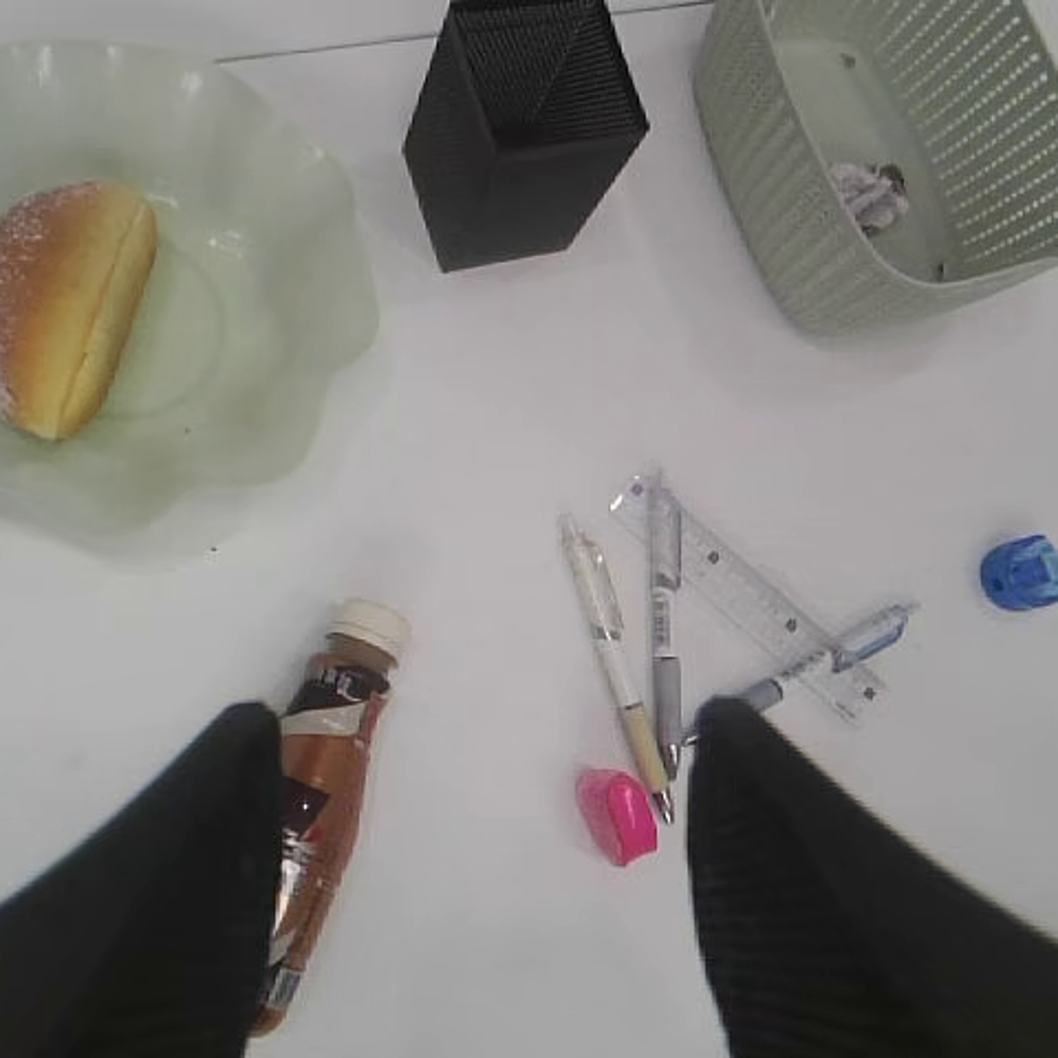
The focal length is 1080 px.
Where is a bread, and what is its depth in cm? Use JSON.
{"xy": [62, 265], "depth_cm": 43.4}
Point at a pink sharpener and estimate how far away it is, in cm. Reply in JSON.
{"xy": [611, 799], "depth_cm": 46.2}
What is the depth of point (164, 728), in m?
0.455
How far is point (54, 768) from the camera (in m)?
0.441
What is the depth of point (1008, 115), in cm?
57.9
